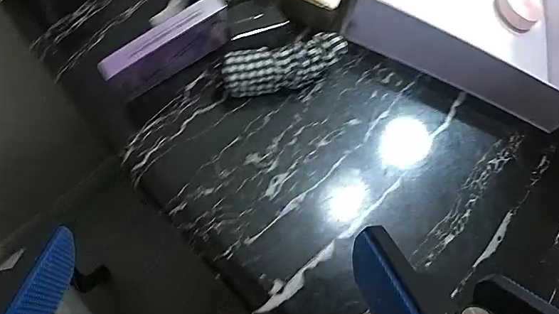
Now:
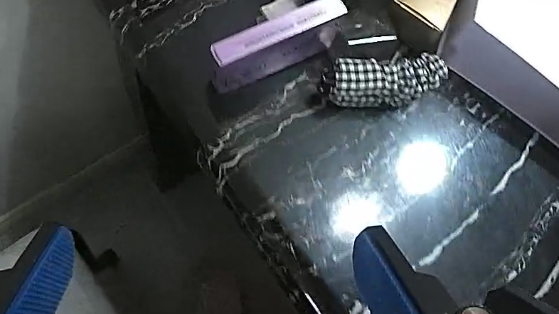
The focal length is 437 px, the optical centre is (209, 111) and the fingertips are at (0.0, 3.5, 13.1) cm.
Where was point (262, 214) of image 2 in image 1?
[173, 208]
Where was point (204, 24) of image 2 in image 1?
[109, 41]
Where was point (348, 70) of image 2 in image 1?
[236, 62]
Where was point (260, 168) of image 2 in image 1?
[168, 164]
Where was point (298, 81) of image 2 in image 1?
[199, 79]
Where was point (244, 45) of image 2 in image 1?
[129, 56]
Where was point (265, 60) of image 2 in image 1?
[158, 65]
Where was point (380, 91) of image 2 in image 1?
[273, 77]
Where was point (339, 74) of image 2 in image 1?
[227, 68]
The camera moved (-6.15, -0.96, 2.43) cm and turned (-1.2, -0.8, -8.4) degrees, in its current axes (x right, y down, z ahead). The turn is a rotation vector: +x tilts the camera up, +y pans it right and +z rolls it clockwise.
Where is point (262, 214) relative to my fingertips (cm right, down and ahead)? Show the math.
Match in image 1: (173, 208)
Lens distortion: small
Corrected for the turn = (173, 208) rotated by (1.2, 0.8, 8.4) degrees = (166, 193)
Disparity in x = 166 - 262 = -96 px
Pixels from centre = 166 - 209 = -43 px
Depth = (focal length × move right - pixels from centre × move ahead) / disparity = (437 × (-6.15) - (-43) × 2.43) / (-96) = (-2687.55 - (-104.49)) / (-96) = -2583.06 / (-96) = 26.9 cm
Right of the camera ≈ 3.3 cm
Down from the camera ≈ 6.6 cm
Offset = (right, down, depth) - fingertips = (3.3, 6.6, 26.9) - (0.0, 3.5, 13.1) = (3.3, 3.1, 13.8) cm
Between the fingers? no
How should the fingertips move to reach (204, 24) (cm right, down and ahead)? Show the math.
Match in image 1: (109, 41)
Lens distortion: small
Corrected for the turn = (109, 41) rotated by (1.2, 0.8, 8.4) degrees = (127, 18)
Disparity in x = 127 - 204 = -77 px
Pixels from centre = 127 - 209 = -82 px
Depth = (focal length × move right - pixels from centre × move ahead) / disparity = (437 × (-6.15) - (-82) × 2.43) / (-77) = (-2687.55 - (-199.26)) / (-77) = -2488.29 / (-77) = 32.3 cm
Right of the camera = (x - centre x) × depth / focal length = (204 - 209) × 32.3 / 437 = -0.4 cm
Down from the camera = (y - centre y) × depth / focal length = (24 - 111) × 32.3 / 437 = -6.4 cm
Offset = (right, down, depth) - fingertips = (-0.4, -6.4, 32.3) - (0.0, 3.5, 13.1) = (-0.4, -9.9, 19.2) cm
Between the fingers? no
